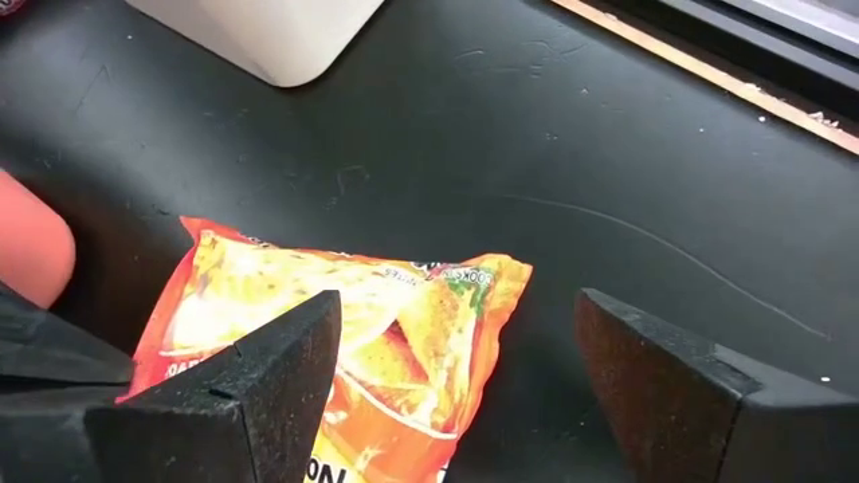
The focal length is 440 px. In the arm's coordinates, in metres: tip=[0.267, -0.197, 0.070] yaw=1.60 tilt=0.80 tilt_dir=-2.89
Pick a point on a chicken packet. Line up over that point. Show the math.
Chicken packet: at (424, 310)
Spot straight below the gripper: (483, 341)
Error right in the image ≈ -0.019 m
Error up in the image ≈ 0.010 m
Image right, in the arm's axes = (cos(yaw), sin(yaw)) = (cos(1.60), sin(1.60)) = (-0.029, 1.000)
Image up, in the arm's axes = (-sin(yaw), cos(yaw)) = (-1.000, -0.029)
Move = error right · image right + error up · image up = -0.019 · (-0.029, 1.000) + 0.010 · (-1.000, -0.029) = (-0.009, -0.019) m
New position = tip + move = (0.267, -0.197) + (-0.009, -0.019) = (0.258, -0.216) m
Length of the move = √((-0.009)² + (-0.019)²) = 0.021 m
Lined up before the move (within 0.02 m)? 0.021 ≥ 0.02, so no
